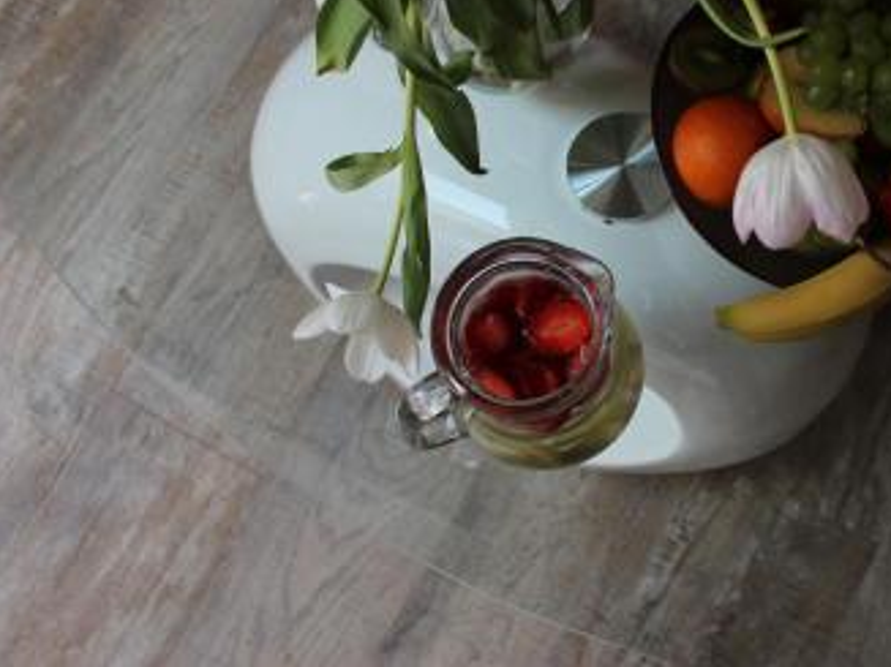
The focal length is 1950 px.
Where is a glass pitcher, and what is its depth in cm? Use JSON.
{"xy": [527, 358], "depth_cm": 129.9}
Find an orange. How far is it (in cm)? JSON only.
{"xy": [717, 145], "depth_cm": 133.4}
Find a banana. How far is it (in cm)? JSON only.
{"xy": [826, 295], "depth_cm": 135.7}
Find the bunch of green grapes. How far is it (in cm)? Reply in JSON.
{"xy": [870, 20], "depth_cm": 129.7}
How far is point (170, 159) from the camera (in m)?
1.61
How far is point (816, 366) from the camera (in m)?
1.51
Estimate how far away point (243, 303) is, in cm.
156.2
